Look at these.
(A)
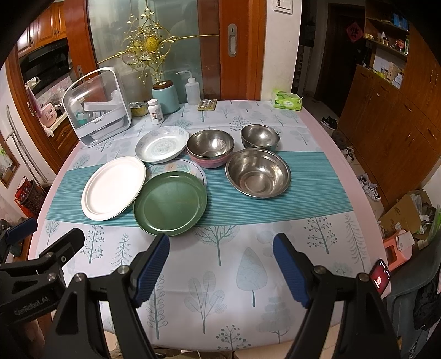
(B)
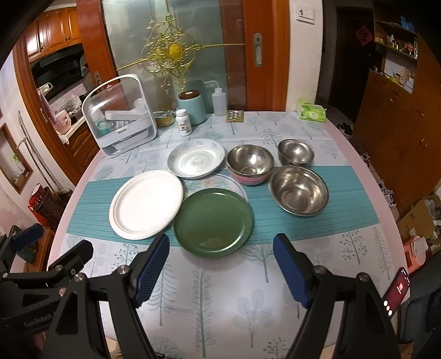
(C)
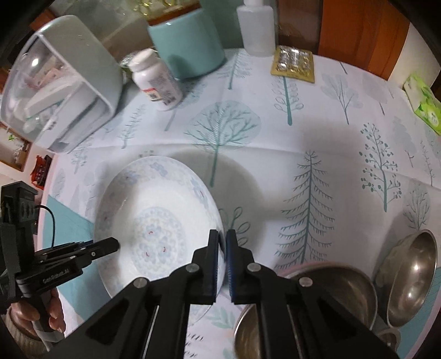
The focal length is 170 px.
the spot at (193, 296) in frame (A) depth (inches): 10.3
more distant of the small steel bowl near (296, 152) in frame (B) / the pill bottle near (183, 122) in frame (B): pill bottle
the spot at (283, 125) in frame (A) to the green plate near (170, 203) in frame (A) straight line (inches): 19.5
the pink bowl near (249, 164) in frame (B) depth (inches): 17.4
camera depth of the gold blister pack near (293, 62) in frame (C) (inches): 8.2
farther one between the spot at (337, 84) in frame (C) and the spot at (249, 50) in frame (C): spot at (249, 50) in frame (C)
